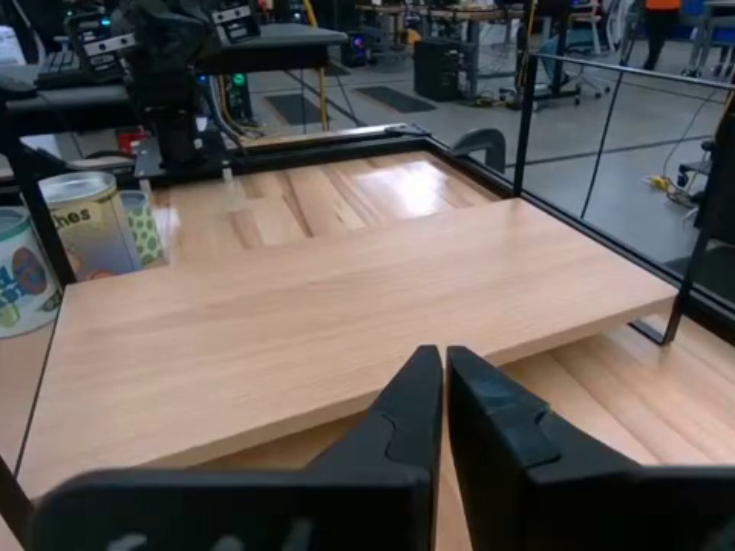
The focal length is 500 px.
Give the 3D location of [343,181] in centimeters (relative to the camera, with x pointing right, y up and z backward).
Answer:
(-3.1, 12.9, -68.9)

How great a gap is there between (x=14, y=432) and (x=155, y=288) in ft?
0.40

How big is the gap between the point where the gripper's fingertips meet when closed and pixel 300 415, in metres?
0.17

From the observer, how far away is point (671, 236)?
240.4cm

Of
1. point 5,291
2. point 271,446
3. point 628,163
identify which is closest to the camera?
point 271,446

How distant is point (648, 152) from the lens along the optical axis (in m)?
3.55

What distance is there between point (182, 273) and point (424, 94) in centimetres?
420.0

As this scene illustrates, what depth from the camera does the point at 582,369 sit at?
1.111 feet

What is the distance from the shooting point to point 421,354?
100 mm

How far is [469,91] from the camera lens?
13.542 ft

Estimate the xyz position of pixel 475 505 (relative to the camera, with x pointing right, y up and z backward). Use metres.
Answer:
(0.017, -0.037, -0.079)

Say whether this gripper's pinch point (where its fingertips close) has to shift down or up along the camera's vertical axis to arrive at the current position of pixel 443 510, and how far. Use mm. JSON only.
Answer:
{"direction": "down", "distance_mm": 102}

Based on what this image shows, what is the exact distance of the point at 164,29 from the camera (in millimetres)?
482

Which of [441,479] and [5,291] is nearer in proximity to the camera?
[441,479]

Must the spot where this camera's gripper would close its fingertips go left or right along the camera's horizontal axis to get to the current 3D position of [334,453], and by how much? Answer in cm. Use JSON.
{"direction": "left", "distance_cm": 2.2}

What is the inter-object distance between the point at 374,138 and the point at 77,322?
592mm

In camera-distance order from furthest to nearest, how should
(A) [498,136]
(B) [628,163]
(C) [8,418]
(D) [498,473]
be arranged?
(B) [628,163], (A) [498,136], (C) [8,418], (D) [498,473]

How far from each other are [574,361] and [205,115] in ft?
2.13

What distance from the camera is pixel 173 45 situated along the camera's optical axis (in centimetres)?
48.3

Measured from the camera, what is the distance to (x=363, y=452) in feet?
0.20

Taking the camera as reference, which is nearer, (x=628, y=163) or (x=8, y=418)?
(x=8, y=418)

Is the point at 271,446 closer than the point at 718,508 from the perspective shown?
No

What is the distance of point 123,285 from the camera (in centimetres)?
37.6

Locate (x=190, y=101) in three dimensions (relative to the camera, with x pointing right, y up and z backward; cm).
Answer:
(-22.7, 22.4, -65.6)

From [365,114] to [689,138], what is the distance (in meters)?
2.45

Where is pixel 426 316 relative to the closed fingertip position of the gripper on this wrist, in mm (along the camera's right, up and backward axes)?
(22, -8, -219)

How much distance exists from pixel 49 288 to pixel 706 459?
0.48 meters
